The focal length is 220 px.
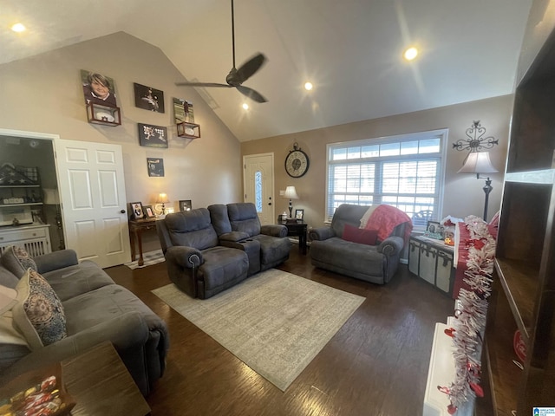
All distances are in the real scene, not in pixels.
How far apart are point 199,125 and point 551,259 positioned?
18.2 feet

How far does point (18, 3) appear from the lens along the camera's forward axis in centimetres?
216

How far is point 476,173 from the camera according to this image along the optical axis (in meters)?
3.05

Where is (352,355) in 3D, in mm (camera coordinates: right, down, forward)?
(620, 1222, 1857)

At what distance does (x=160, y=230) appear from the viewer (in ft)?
9.98

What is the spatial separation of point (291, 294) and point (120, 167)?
11.7ft

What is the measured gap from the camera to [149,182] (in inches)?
174

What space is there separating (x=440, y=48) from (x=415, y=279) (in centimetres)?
296

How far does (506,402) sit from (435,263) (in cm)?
261

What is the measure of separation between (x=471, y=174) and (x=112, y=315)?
4403 mm

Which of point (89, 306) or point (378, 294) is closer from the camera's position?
point (89, 306)

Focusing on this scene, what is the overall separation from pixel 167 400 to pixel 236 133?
17.8 feet

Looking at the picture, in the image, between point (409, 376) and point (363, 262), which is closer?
point (409, 376)

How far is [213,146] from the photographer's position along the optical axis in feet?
17.9

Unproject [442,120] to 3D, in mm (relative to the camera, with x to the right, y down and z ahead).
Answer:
(2455, -1295, 3340)

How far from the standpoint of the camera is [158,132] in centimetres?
443

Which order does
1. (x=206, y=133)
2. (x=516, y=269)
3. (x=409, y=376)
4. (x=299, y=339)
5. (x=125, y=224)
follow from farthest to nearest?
(x=206, y=133) > (x=125, y=224) > (x=299, y=339) > (x=409, y=376) > (x=516, y=269)

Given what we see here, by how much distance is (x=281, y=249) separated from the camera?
368cm

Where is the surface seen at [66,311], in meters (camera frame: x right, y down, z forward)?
(-1.57, 0.77, 1.67)

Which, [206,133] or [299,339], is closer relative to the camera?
[299,339]

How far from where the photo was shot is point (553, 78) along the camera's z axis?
729 mm

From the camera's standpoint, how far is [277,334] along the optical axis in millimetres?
2100

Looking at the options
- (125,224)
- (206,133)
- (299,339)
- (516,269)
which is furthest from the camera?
(206,133)
